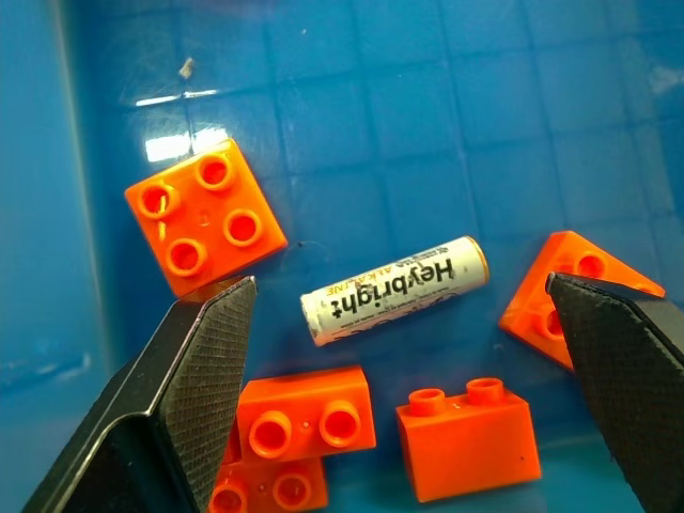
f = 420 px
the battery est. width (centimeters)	1.4
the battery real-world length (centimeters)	5.1
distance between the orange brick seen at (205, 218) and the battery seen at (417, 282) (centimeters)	5.9
